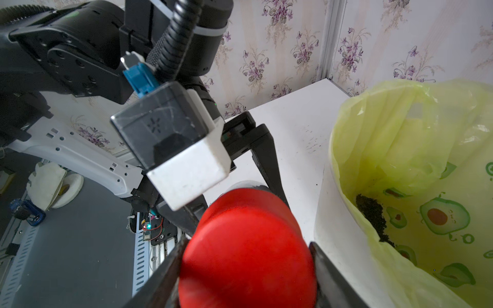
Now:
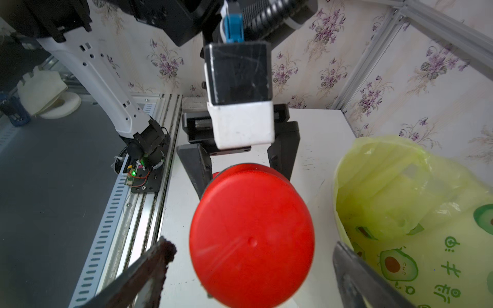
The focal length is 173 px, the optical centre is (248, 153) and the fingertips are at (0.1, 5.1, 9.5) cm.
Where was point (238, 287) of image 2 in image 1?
out of view
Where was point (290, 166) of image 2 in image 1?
[276, 172]
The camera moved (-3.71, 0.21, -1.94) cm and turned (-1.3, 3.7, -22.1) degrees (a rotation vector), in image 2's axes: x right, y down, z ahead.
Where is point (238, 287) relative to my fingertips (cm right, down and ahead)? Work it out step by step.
Match in image 1: out of view, so can't triangulate
Depth ~ 8.2 cm
Right of the camera ~ -0.5 cm
Down from the camera ~ 6.0 cm
From the fingertips = (right, down, depth) - fingertips = (-0.5, 6.0, 8.2) - (0.1, 5.1, 9.5) = (-0.6, 0.9, -1.3) cm
Between the fingers? yes
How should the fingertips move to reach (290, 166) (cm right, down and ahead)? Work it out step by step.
Match in image 1: (276, 172)
Lens distortion: small
Corrected for the turn = (276, 172) rotated by (1.3, -3.7, 22.1) degrees = (257, 175)
Disparity in x = 257 - 290 = -33 px
Pixels from centre = 257 - 248 = 9 px
Depth = (focal length * move right - pixels from centre * move ahead) / disparity = (173 * (-3.71) - 9 * (-1.94)) / (-33) = (-641.83 - (-17.46)) / (-33) = -624.37 / (-33) = 18.9 cm
Right of the camera = (x - centre x) * depth / focal length = (290 - 248) * 18.9 / 173 = 4.6 cm
Down from the camera = (y - centre y) * depth / focal length = (166 - 153) * 18.9 / 173 = 1.4 cm
From the fingertips = (right, down, depth) - fingertips = (4.6, 1.4, 18.9) - (0.1, 5.1, 9.5) = (4.5, -3.7, 9.4) cm
Between the fingers? no
